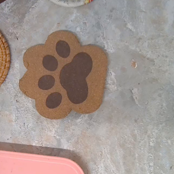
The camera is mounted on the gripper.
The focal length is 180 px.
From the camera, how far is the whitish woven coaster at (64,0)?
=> I'd say 29.4 cm.
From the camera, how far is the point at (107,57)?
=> I'd say 27.1 cm.
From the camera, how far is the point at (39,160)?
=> I'd say 23.6 cm.
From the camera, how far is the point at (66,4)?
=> I'd say 29.3 cm.
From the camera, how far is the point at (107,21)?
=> I'd say 29.2 cm.
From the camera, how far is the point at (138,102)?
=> I'd say 26.1 cm.
